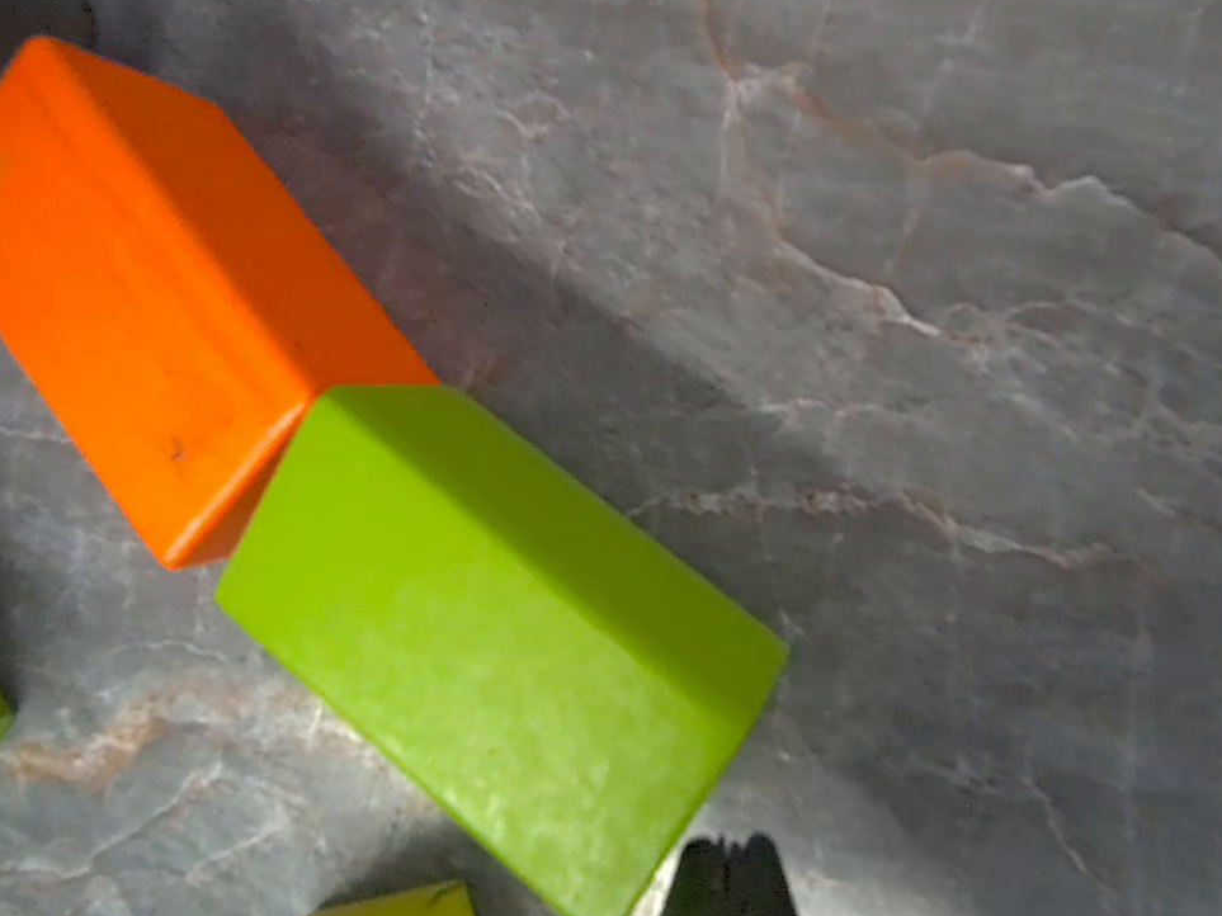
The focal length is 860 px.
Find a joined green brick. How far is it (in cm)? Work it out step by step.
Location: (495, 624)
Edges: (279, 469), (702, 800)
Span in pixels = √((702 - 279)² + (800 - 469)²) = 537 px
True span ≈ 5.7 cm
Depth = focal length × true span / span in pixels = 860 × 5.7 / 537 = 9.1 cm
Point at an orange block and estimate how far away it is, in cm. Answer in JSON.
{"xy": [156, 281], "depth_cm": 10.2}
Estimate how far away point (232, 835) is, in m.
0.138
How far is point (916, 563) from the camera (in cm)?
11.4
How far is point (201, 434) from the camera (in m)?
0.100
